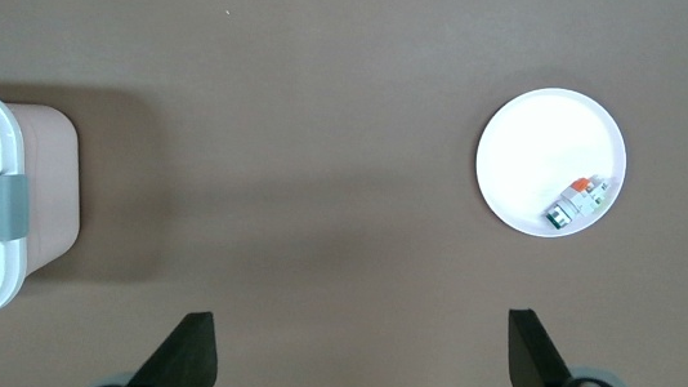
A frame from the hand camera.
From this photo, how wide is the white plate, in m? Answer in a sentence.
I'd say 0.184m.
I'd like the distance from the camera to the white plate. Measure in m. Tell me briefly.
0.624m, roughly.
